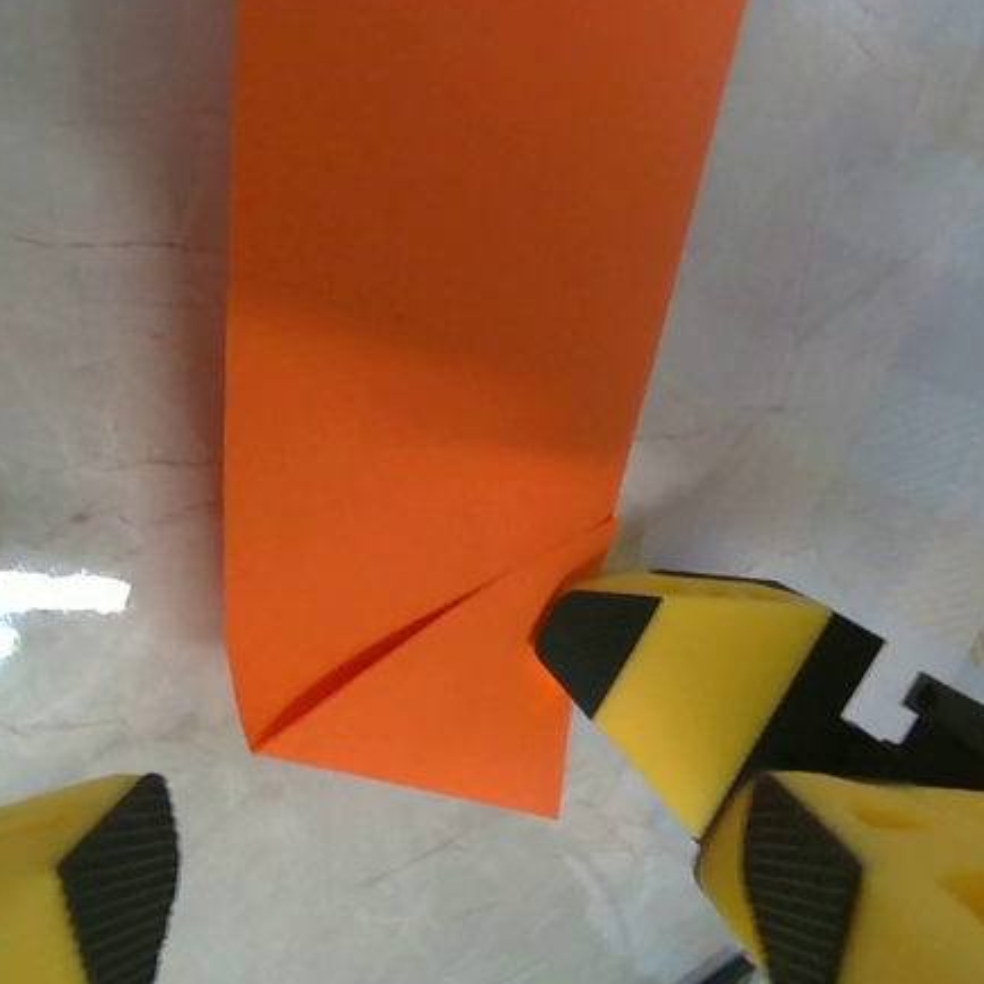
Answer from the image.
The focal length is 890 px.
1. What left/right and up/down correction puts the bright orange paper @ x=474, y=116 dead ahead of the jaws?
0.1 in to the right, 2.6 in up
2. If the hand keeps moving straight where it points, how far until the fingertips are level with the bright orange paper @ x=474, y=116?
about 2.0 in
